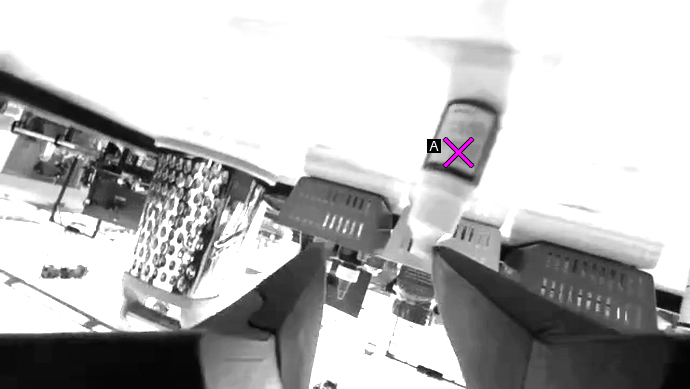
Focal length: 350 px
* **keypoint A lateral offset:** 0.9 in right
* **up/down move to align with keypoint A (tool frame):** 1.3 in up
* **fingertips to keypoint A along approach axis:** 0.3 in
